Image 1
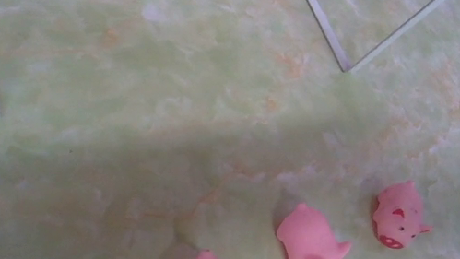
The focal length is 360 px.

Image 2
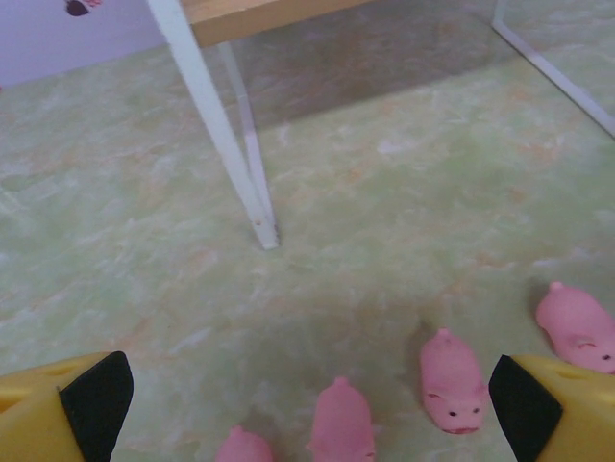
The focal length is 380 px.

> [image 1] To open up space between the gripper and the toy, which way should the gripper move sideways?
left
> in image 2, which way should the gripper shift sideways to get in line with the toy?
right
